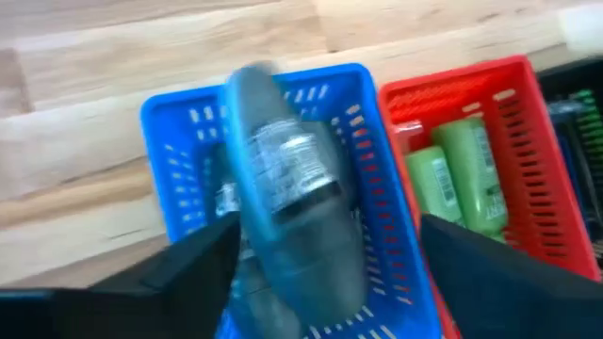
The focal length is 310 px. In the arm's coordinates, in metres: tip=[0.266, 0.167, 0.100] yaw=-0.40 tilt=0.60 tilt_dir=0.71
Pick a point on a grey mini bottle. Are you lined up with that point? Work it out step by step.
Grey mini bottle: pixel (287, 189)
Going straight down, the gripper lands at: (313, 225)
Offset right in the picture ≈ -0.011 m
Offset up in the picture ≈ 0.015 m
Picture right, in the arm's axes = (cos(yaw), sin(yaw)) = (cos(-0.40), sin(-0.40)) = (0.921, -0.389)
Picture up, in the arm's axes = (-sin(yaw), cos(yaw)) = (0.389, 0.921)
Move = offset right · picture right + offset up · picture up = -0.011 · (0.921, -0.389) + 0.015 · (0.389, 0.921) = (-0.004, 0.018) m
New position = tip + move = (0.266, 0.167) + (-0.004, 0.018) = (0.262, 0.185) m
Distance to move = √((-0.004)² + 0.018²) = 0.018 m
Lined up (within 0.02 m)? 0.018 < 0.02, so yes
